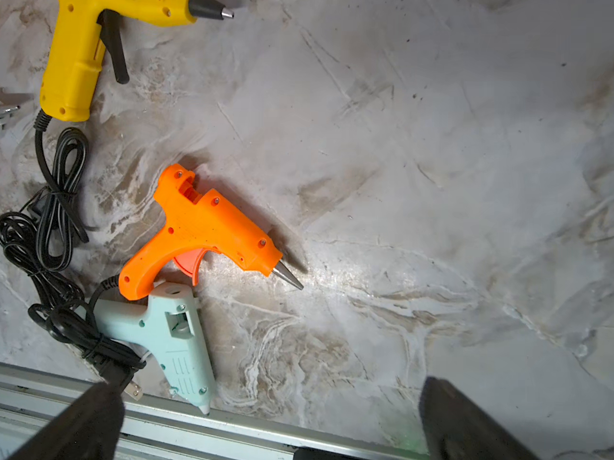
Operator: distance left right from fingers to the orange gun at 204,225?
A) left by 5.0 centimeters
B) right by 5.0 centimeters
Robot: A
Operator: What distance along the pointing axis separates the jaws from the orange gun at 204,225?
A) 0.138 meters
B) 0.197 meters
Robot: A
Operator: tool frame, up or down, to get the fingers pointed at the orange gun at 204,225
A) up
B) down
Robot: B
